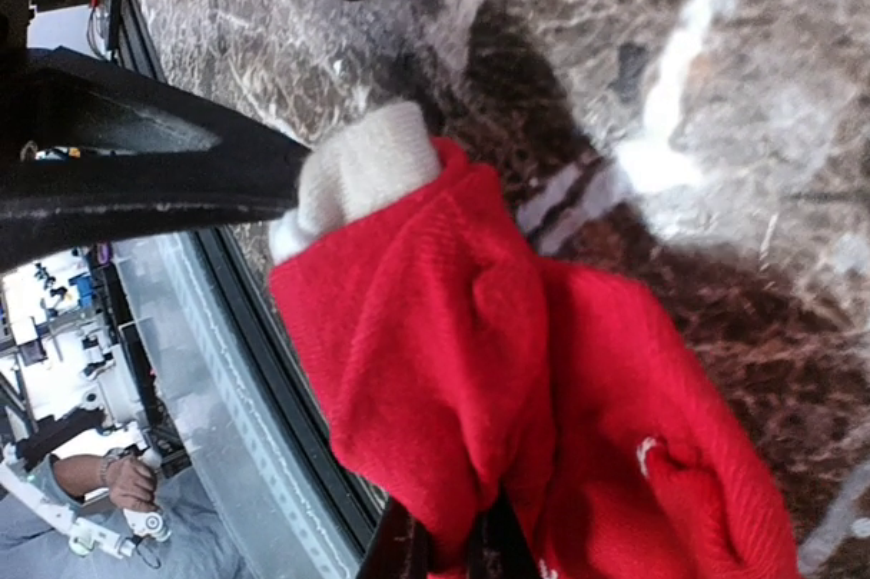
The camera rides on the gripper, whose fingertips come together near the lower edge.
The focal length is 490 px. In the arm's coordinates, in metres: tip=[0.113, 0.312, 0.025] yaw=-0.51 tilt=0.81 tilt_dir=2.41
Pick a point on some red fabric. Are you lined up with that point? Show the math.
Red fabric: pixel (475, 366)
Going straight down, the gripper lands at: (510, 534)
Offset right in the picture ~ 0.008 m (measured in the arm's xy plane; from this camera angle, the point appears left of the landing spot)
Offset up in the picture ~ 0.051 m
Picture right, in the arm's axes = (cos(yaw), sin(yaw)) = (cos(-0.51), sin(-0.51)) = (0.873, -0.488)
Picture up, in the arm's axes = (-sin(yaw), cos(yaw)) = (0.488, 0.873)
Move = offset right * picture right + offset up * picture up = 0.008 * (0.873, -0.488) + 0.051 * (0.488, 0.873) = (0.032, 0.041) m
Target = tip + move = (0.113, 0.312) + (0.032, 0.041) = (0.145, 0.353) m
Distance to move = sqrt(0.032**2 + 0.041**2) = 0.052 m
Lined up (within 0.02 m)? 0.052 >= 0.02, so no
